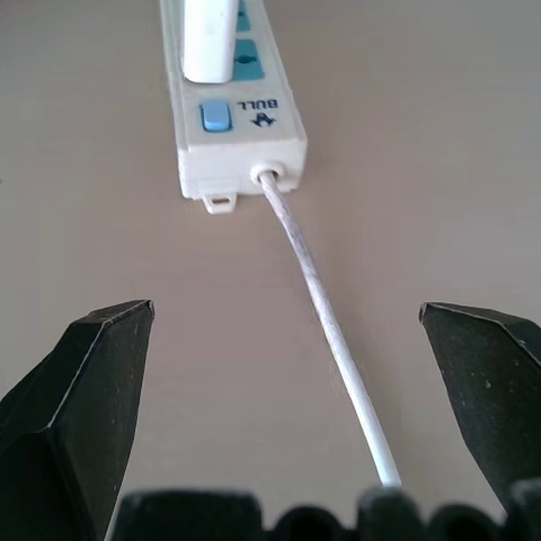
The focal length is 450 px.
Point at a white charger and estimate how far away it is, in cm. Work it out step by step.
Pixel: (209, 38)
Endpoints: (182, 42), (234, 42)
Apparent size = 234 − 182 = 52 px
Real size ≈ 2.3 cm
Distance from the camera = focal length × real size / apparent size = 450 × 2.3 / 52 = 19.9 cm
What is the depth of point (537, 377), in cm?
6.7
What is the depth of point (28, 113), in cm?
23.8
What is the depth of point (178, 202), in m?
0.218
